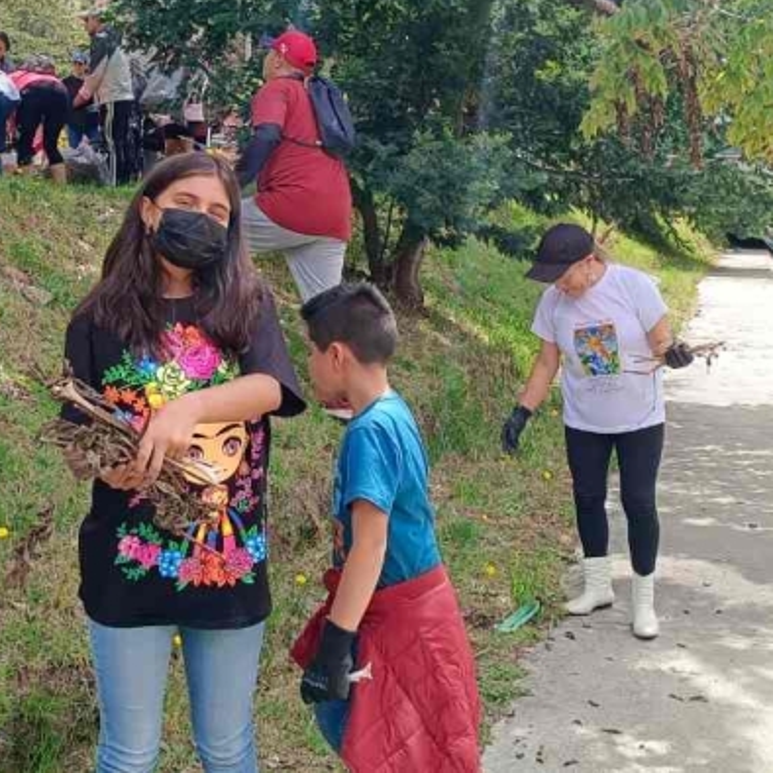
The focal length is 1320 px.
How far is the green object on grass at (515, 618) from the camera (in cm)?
542.2
